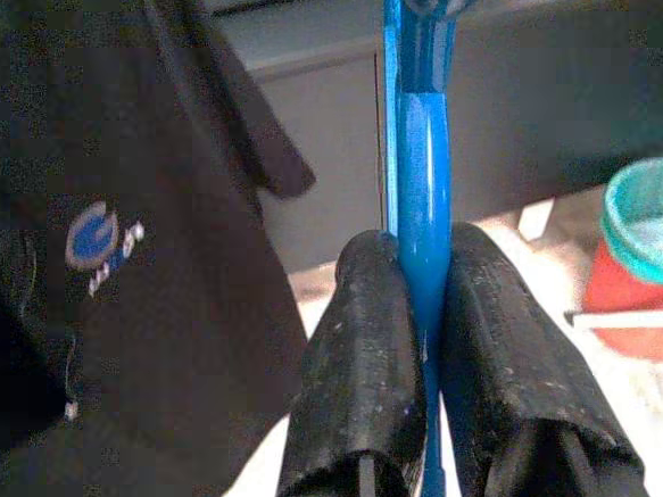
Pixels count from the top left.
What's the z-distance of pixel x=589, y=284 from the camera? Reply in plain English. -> The z-distance from the camera to pixel x=589, y=284 is 810 millimeters.
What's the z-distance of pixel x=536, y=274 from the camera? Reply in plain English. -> The z-distance from the camera to pixel x=536, y=274 is 915 millimeters.
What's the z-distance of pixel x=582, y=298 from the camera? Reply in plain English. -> The z-distance from the camera to pixel x=582, y=298 is 869 millimeters.
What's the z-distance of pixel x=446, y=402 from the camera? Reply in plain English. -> The z-distance from the camera to pixel x=446, y=402 is 72 millimeters.
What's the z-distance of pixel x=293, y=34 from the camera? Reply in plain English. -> The z-distance from the camera to pixel x=293, y=34 is 474 millimeters.
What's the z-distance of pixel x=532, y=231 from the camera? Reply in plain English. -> The z-distance from the camera to pixel x=532, y=231 is 970 millimeters.
